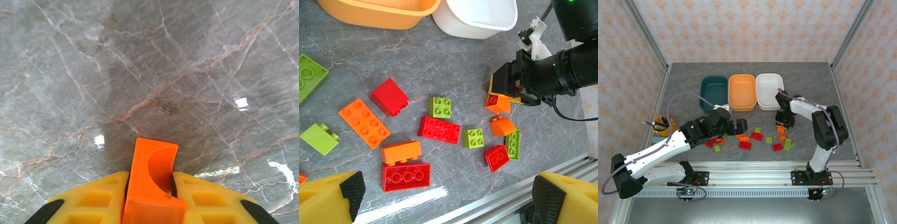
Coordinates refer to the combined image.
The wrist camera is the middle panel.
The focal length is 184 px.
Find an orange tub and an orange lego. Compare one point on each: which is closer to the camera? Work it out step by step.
Orange tub: at (378, 11), depth ≈ 21.6 cm
Orange lego: at (497, 103), depth ≈ 33.8 cm
Compare the depths: 21.6 < 33.8
Answer: orange tub
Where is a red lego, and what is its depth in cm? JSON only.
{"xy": [405, 176], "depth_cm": 24.9}
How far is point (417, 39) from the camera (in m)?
0.303
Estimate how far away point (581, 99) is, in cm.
59.7
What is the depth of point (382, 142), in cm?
25.6
